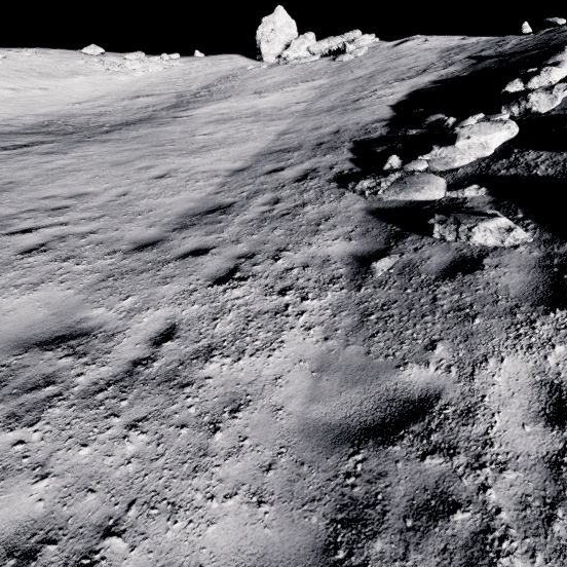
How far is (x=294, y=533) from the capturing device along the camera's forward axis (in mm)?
2390

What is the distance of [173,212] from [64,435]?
539 centimetres

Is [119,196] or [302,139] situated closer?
[119,196]

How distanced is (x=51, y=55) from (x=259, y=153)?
27.4 metres

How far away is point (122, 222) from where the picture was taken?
281 inches

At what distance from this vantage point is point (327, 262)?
5179 mm

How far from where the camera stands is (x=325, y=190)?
291 inches

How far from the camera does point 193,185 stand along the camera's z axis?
874cm

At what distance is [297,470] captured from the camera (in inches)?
109

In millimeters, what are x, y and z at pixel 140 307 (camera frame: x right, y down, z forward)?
(-2021, 348, 4598)

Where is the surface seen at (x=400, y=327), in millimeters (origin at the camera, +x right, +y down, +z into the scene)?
(1363, 518, 3844)

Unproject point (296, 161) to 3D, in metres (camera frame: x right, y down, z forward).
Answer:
(0.35, -3.32, 9.20)

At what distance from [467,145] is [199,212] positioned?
5.65 metres

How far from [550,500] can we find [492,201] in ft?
14.8

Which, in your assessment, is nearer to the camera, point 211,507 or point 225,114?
point 211,507

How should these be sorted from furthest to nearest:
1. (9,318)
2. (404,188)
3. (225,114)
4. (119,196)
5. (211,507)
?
(225,114), (119,196), (404,188), (9,318), (211,507)

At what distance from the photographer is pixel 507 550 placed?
2177mm

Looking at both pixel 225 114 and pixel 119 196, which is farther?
pixel 225 114

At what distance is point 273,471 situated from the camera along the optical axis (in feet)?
9.12

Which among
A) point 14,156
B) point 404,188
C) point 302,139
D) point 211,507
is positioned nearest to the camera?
point 211,507

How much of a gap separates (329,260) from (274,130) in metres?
9.16

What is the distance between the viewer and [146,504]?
8.47 ft

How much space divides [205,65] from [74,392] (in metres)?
29.9
